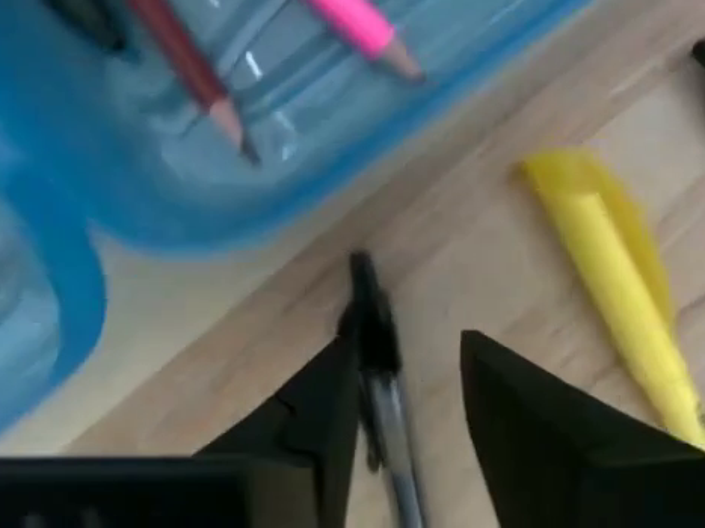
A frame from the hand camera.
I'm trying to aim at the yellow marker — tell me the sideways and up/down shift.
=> 2 in to the right / 1 in up.
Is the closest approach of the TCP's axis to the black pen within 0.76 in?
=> Yes.
